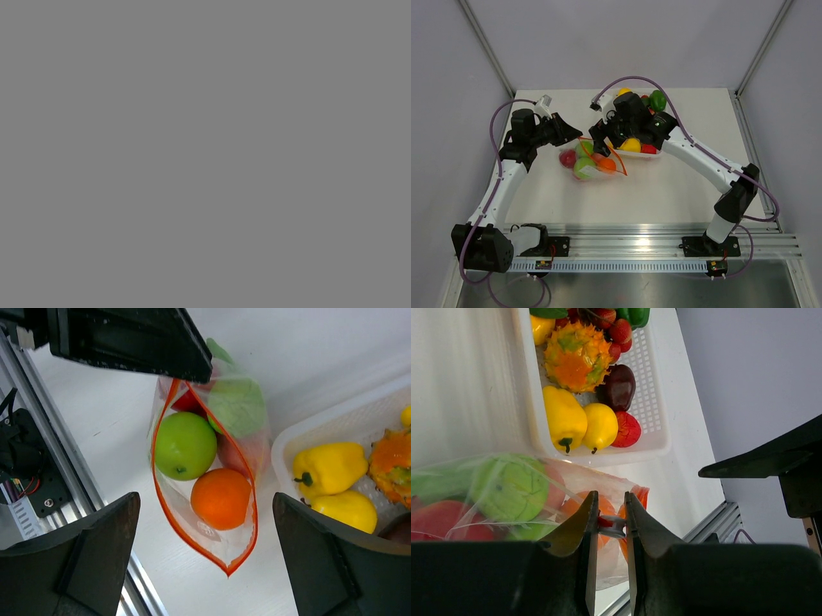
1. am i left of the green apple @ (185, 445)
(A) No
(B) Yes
A
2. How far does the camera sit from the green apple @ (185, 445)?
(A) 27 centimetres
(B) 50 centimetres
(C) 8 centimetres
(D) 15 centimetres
A
